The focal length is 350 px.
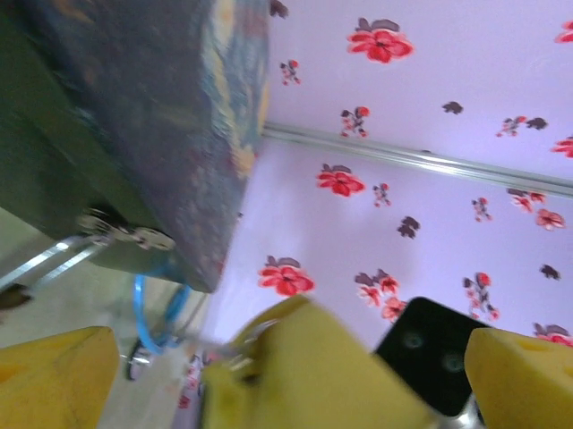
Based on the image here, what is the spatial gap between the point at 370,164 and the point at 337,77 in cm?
24.7

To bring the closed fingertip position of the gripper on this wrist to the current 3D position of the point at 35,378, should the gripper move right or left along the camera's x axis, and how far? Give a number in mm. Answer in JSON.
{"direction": "left", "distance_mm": 49}

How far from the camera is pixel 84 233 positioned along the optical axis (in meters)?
0.14

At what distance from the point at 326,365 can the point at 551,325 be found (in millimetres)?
884

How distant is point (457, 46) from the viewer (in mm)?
615

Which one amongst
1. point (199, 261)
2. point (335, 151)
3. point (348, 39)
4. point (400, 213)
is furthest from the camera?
point (335, 151)

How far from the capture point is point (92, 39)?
0.07 meters

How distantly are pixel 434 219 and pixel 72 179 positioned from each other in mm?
832

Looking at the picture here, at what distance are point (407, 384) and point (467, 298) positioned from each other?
2.341ft

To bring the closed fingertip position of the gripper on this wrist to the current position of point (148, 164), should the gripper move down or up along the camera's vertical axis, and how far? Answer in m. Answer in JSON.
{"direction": "up", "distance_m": 0.045}

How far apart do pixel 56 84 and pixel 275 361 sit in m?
0.07

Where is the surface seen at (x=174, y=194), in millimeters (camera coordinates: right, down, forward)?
(-42, -7, 131)

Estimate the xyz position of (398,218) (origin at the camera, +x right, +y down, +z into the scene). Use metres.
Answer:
(0.263, 0.010, 0.824)

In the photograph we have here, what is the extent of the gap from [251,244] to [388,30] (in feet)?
1.62

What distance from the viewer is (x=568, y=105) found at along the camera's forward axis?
2.219 feet

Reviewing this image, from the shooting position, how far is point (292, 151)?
2.909ft

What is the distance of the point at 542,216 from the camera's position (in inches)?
33.14

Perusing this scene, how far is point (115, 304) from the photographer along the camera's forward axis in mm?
285

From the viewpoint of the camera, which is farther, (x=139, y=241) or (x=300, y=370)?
(x=139, y=241)

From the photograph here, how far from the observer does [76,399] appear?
7.8cm

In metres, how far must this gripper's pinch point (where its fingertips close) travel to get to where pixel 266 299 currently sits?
0.65

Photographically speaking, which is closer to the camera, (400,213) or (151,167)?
(151,167)

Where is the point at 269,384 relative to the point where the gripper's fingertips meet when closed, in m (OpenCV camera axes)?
(-0.005, 0.004, -0.026)

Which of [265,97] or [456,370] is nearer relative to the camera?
[456,370]

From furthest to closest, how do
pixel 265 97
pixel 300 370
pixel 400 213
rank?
pixel 400 213, pixel 265 97, pixel 300 370

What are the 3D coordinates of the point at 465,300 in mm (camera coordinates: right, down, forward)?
(382, 186, 748)

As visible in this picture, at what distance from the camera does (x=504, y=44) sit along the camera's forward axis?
23.46 inches
